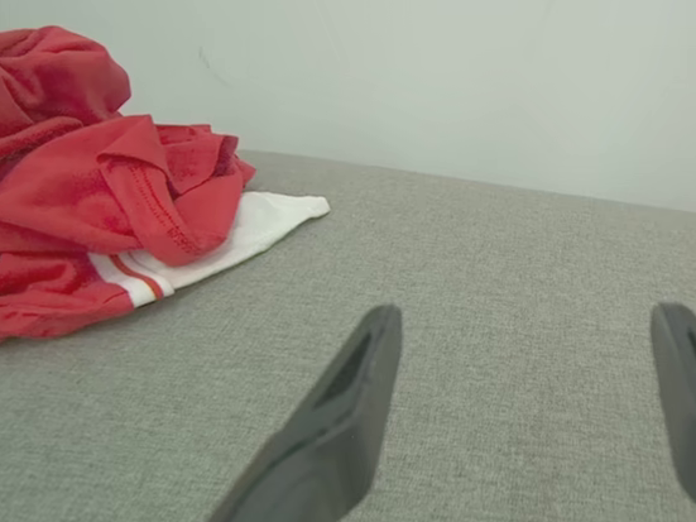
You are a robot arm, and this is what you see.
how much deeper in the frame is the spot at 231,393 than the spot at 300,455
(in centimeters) 17.7
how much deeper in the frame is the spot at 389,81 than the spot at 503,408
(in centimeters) 37.0
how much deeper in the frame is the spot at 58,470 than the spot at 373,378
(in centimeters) 14.3
